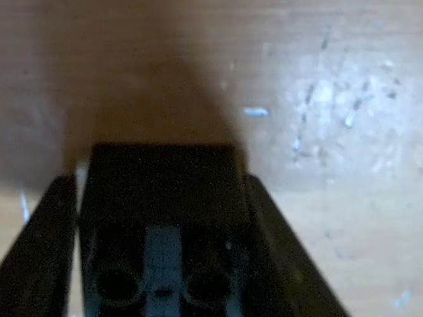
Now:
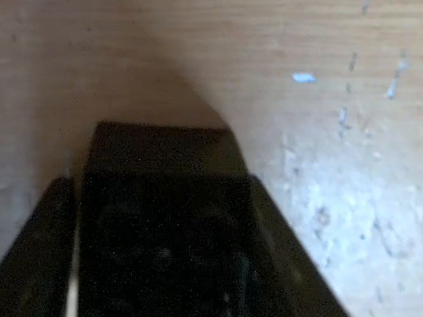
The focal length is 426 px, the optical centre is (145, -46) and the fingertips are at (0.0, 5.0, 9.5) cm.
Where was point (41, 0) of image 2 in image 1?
out of view
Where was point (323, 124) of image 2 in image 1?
[275, 152]
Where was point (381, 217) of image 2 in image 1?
[332, 228]
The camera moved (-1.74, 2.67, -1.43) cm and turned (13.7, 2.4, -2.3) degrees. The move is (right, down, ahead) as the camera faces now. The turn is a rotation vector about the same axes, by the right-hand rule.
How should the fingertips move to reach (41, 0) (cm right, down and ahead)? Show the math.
In image 1: out of view, so can't triangulate
Estimated depth ≈ 9.4 cm
Right of the camera = (x − centre x) × depth ÷ focal length = (41 − 145) × 9.4 ÷ 426 = -2.3 cm
Down from the camera = (y − centre y) × depth ÷ focal length = (0 − (-46)) × 9.4 ÷ 426 = 1.0 cm
From the fingertips = (right, down, depth) − fingertips = (-2.3, 1.0, 9.4) − (0.0, 5.0, 9.5) = (-2.3, -4.0, -0.1) cm
If I closed now, would that point be between the fingertips? no
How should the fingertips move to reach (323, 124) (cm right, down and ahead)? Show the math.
In image 1: (275, 152)
Lens distortion: small
With the camera's turn undone = (275, 152) rotated by (-13.7, -2.4, 2.3) degrees = (263, 297)
Disparity in y = 297 − 124 = 173 px
Pixels from centre = 297 − (-46) = 343 px
Depth = (focal length × move down − pixels from centre × move ahead) ÷ disparity = (426 × 2.67 − 343 × (-1.43)) ÷ 173 = (1137.42 − (-490.49)) ÷ 173 = 1627.91 ÷ 173 = 9.4 cm
Right of the camera ≈ 3.9 cm
Down from the camera ≈ 3.5 cm
From the fingertips = (right, down, depth) − fingertips = (3.9, 3.5, 9.4) − (0.0, 5.0, 9.5) = (3.9, -1.5, -0.1) cm
If I closed now, would that point be between the fingertips? maybe
